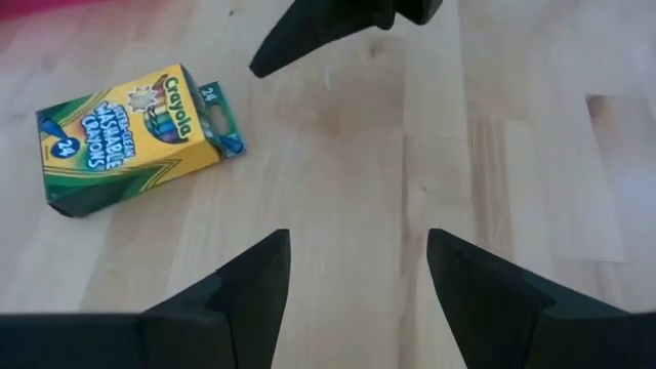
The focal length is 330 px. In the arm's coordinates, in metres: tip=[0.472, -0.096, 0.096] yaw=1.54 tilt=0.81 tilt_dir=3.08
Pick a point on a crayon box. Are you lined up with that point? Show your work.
Crayon box: at (128, 134)
Spot straight below the gripper: (343, 293)
Error right in the image: about -0.137 m
Error up in the image: about 0.092 m
Image right, in the arm's axes = (cos(yaw), sin(yaw)) = (cos(1.54), sin(1.54)) = (0.031, 1.000)
Image up, in the arm's axes = (-sin(yaw), cos(yaw)) = (-1.000, 0.031)
Move = error right * image right + error up * image up = -0.137 * (0.031, 1.000) + 0.092 * (-1.000, 0.031) = (-0.096, -0.134) m
New position = tip + move = (0.472, -0.096) + (-0.096, -0.134) = (0.376, -0.230) m
Distance to move = sqrt((-0.096)^2 + (-0.134)^2) = 0.165 m
Lined up (within 0.02 m)? 0.165 >= 0.02, so no
